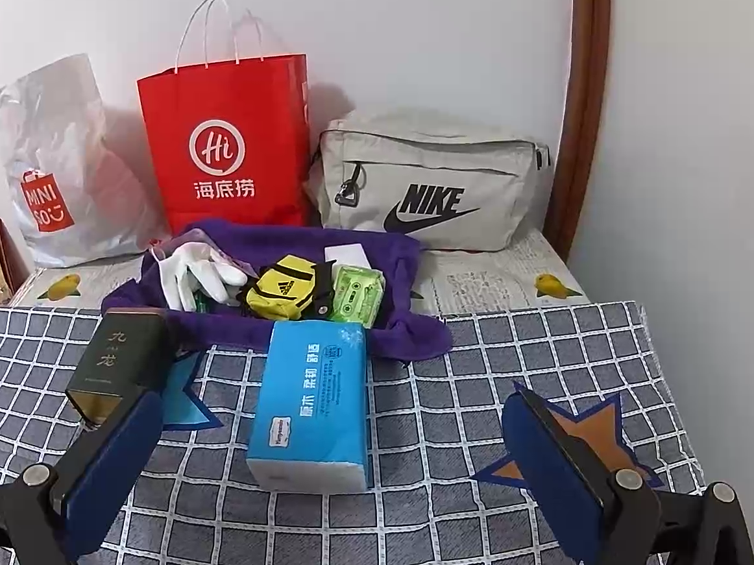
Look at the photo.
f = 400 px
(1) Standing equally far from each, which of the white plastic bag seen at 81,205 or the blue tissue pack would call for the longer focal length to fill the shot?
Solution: The blue tissue pack
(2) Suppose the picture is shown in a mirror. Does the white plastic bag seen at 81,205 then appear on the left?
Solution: No
